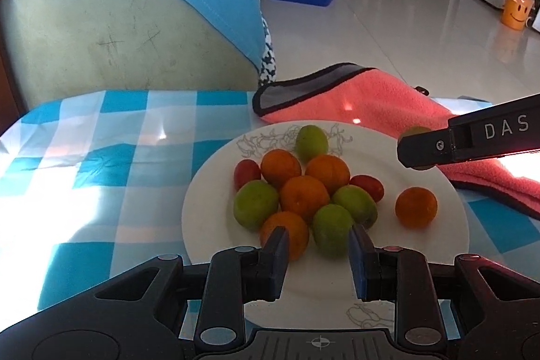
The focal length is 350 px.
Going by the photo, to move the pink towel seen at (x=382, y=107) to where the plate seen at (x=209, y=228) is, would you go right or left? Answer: left
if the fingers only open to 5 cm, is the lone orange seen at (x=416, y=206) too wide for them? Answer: no
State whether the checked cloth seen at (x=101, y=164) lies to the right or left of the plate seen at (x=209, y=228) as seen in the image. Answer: left
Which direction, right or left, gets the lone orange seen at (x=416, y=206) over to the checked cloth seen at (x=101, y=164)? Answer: left
